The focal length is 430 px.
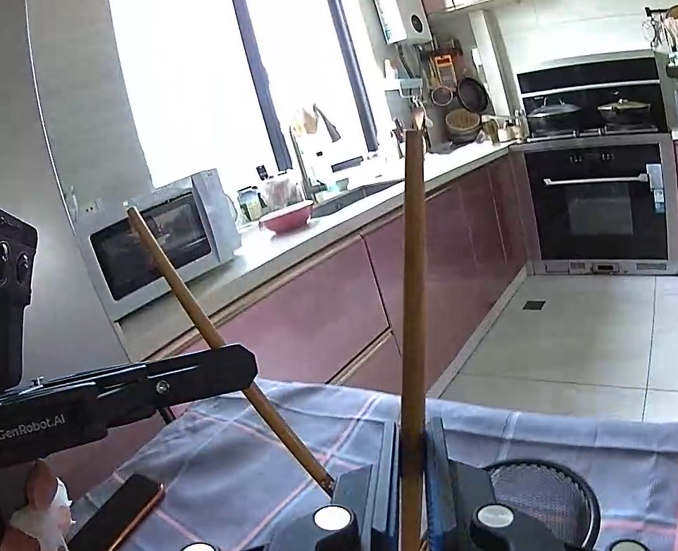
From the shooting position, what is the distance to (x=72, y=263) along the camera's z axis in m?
0.585

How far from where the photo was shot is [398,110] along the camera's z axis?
2353mm

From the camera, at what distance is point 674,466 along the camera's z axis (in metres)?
0.230

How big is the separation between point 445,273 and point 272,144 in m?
0.955

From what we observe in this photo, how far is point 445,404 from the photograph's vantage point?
1.344 ft

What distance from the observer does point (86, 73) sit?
3.686ft

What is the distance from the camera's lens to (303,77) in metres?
2.060

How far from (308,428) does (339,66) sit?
2.259m

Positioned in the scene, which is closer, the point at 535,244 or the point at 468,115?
the point at 535,244

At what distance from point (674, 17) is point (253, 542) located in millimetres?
2906

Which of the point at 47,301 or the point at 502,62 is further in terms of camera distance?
the point at 502,62

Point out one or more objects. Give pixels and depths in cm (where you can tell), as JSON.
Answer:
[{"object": "black mesh cup", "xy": [546, 494]}, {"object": "phone", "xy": [117, 522], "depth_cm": 38.5}]

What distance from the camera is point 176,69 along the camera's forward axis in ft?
4.941

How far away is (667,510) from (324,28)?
2.539 m

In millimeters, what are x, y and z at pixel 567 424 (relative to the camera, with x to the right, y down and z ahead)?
(196, 127, 320)

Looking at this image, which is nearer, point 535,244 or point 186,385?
point 186,385

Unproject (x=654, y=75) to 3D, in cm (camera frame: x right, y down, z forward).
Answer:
(170.4, -122.5, 178.4)

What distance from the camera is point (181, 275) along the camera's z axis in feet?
3.311
